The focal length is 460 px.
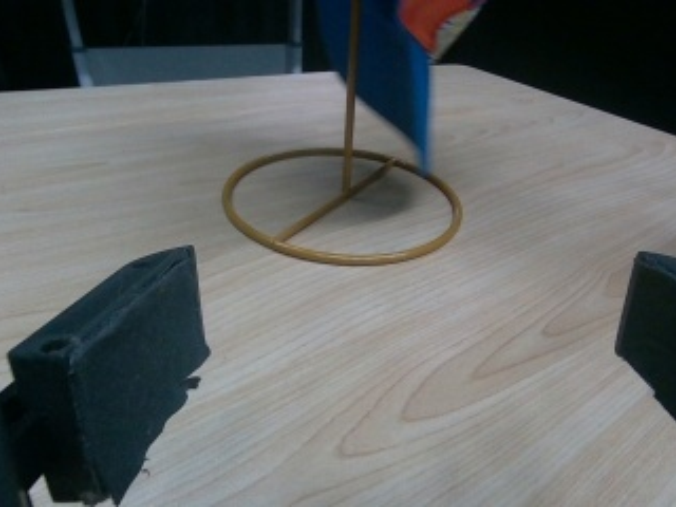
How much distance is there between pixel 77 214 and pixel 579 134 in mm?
471

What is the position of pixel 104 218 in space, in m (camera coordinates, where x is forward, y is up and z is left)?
(0.273, 0.020, 0.135)

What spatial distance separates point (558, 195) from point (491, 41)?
1.360 meters

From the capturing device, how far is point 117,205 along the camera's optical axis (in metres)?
0.286

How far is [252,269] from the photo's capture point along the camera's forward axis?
0.240m

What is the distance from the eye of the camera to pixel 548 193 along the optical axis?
1.140 feet

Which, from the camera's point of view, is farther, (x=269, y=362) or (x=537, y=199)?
(x=537, y=199)

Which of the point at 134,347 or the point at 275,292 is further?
the point at 275,292

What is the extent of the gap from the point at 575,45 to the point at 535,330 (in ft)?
4.651

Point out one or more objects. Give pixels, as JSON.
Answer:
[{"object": "ring", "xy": [343, 208]}]

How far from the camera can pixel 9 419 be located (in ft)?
0.203

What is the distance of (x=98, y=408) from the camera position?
64 millimetres

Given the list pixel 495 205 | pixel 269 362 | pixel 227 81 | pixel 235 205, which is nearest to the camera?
pixel 269 362

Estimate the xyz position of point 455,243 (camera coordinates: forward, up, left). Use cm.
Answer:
(27.5, 0.6, -7.2)

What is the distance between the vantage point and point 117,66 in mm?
1565

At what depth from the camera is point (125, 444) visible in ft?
0.229

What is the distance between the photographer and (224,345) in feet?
0.641

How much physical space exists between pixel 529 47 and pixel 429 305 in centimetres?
151.0
